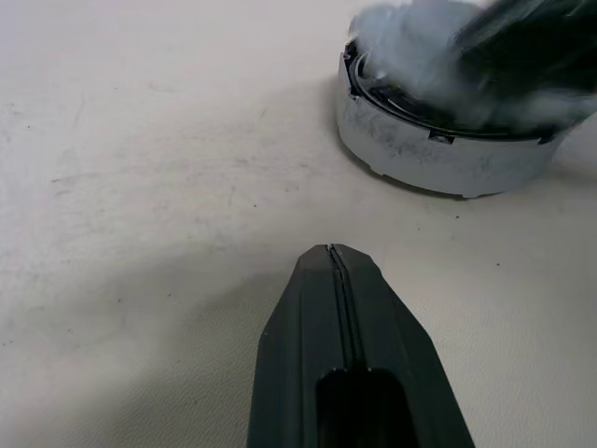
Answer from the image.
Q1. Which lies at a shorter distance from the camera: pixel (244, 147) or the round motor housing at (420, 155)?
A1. round motor housing at (420, 155)

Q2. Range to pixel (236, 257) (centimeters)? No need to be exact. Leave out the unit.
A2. 12

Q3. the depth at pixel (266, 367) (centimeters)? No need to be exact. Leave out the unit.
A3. 6

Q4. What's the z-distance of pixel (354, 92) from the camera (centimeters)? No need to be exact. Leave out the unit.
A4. 14

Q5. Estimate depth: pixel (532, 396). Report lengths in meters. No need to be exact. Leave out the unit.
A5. 0.09

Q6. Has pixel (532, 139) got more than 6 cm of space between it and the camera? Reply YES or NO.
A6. YES

